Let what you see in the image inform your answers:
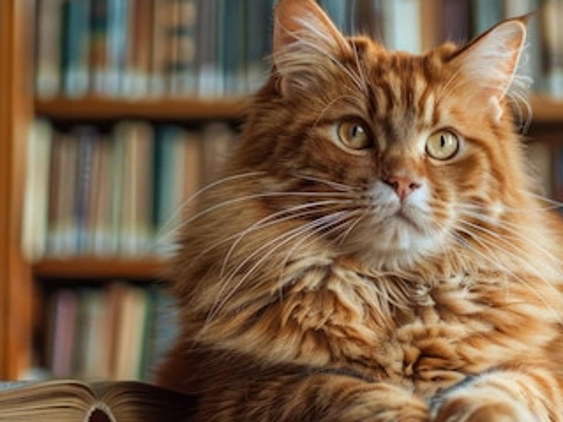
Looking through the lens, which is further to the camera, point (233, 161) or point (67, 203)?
point (67, 203)

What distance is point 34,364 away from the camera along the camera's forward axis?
8.30 feet

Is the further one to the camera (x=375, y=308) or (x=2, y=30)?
(x=2, y=30)

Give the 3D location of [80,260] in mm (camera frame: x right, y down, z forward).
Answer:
(-463, 114, 2427)

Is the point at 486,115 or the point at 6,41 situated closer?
the point at 486,115

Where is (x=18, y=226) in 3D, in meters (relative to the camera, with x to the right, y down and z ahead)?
(-0.60, 0.04, 2.41)

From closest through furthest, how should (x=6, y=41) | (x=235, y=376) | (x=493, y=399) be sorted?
(x=493, y=399) → (x=235, y=376) → (x=6, y=41)

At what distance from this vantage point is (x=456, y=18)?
2409 millimetres

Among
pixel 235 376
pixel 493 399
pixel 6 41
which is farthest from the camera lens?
pixel 6 41

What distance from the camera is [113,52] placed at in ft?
8.03

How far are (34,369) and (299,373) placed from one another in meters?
1.58

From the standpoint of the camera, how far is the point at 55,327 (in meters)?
2.50

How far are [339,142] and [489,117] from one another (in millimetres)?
216

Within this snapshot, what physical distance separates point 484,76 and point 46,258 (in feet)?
4.86

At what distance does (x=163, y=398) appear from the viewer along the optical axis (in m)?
1.17

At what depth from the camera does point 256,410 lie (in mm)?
1032

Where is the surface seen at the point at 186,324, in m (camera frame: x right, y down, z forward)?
(-0.11, 0.13, 1.20)

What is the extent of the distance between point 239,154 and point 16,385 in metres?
0.36

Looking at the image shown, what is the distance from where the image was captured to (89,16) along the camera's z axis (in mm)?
2463

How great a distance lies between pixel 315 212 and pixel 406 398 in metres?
0.25

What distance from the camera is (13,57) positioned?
2.41 meters

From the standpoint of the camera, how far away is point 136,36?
2458mm

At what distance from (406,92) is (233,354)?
1.14 feet
